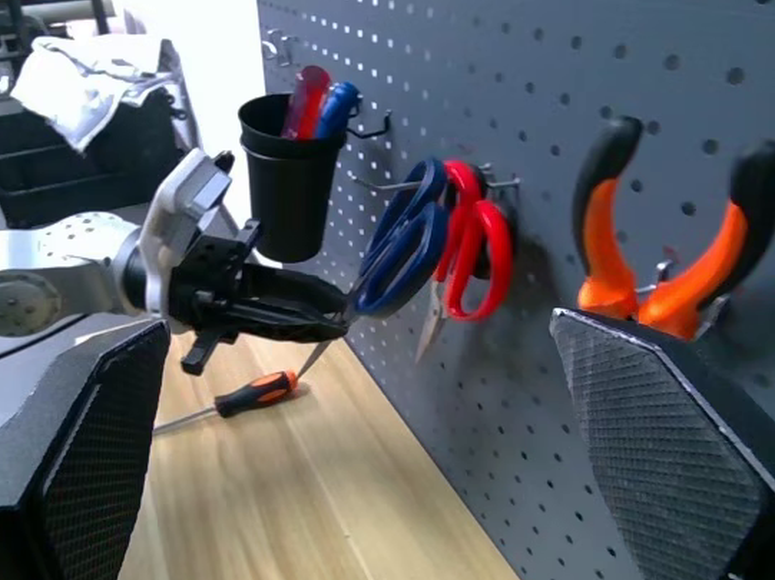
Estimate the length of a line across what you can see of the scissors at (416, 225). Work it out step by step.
Real size ≈ 8.9 cm
Endpoints: (374, 316), (443, 168)
Size in the image = √((443 − 374)² + (316 − 168)²) = 163 px
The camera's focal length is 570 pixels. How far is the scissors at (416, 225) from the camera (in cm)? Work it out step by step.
Depth = focal length × real size ÷ size in the image = 570 × 8.9 ÷ 163 = 31.1 cm
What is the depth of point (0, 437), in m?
0.07
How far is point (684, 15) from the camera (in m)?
0.20
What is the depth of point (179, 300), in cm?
36.0
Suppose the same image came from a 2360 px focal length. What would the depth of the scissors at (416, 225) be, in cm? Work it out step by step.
Depth = focal length × real size ÷ size in the image = 2360 × 8.9 ÷ 163 = 128.9 cm
